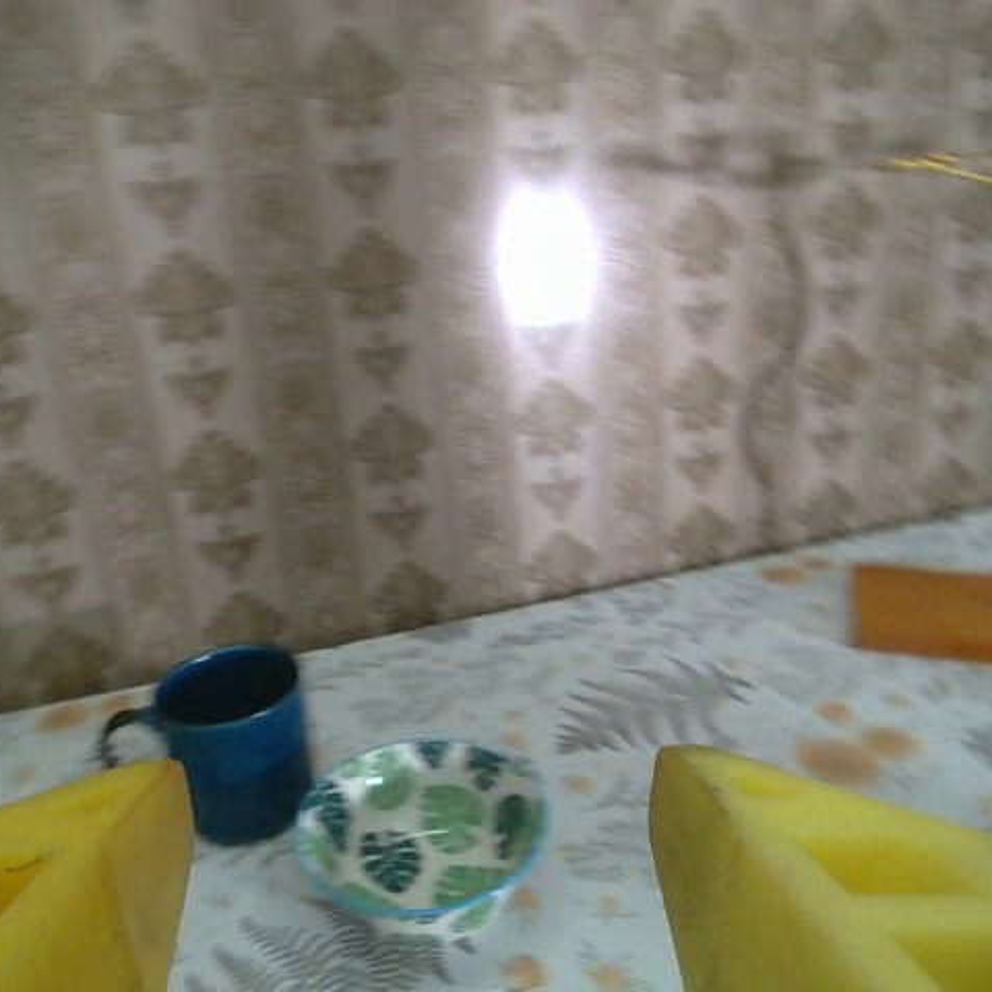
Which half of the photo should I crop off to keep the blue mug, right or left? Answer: right
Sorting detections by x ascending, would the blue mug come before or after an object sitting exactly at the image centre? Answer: before
